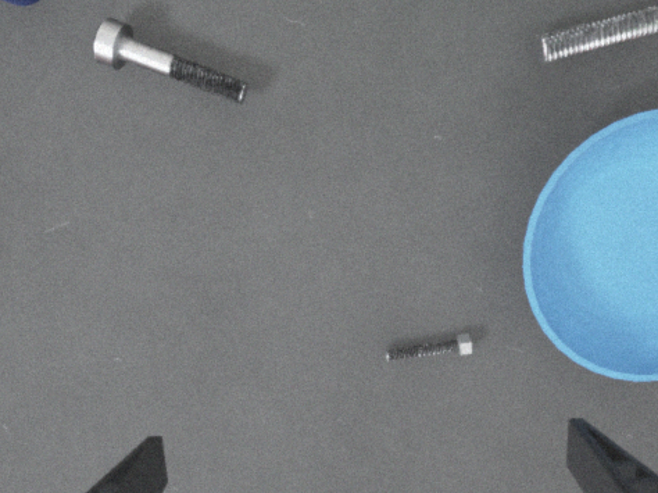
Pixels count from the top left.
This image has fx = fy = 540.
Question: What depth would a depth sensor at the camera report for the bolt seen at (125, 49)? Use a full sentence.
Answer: In camera coordinates, the bolt seen at (125, 49) has a depth of 8.7 in.

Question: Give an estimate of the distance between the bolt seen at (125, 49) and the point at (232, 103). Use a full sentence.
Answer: The distance separating the bolt seen at (125, 49) and the point at (232, 103) is roughly 1.8 in.

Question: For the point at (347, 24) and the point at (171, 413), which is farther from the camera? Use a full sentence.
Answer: Of the point at (347, 24) and the point at (171, 413), the one farther from the camera is the point at (171, 413).

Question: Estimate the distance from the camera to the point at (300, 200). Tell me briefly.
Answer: The depth of the point at (300, 200) is 9.7 in.

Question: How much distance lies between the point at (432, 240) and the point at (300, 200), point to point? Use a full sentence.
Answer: The real-world distance between the point at (432, 240) and the point at (300, 200) is approximately 2.5 in.

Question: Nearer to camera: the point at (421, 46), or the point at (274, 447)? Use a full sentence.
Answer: Measured from the camera, the closer of the point at (421, 46) and the point at (274, 447) is the point at (421, 46).

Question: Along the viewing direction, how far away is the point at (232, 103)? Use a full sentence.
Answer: The estimated depth of the point at (232, 103) from the camera is 9.4 in.

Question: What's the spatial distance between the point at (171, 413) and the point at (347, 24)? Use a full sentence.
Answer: The estimated distance from the point at (347, 24) to the point at (171, 413) is 7.9 in.

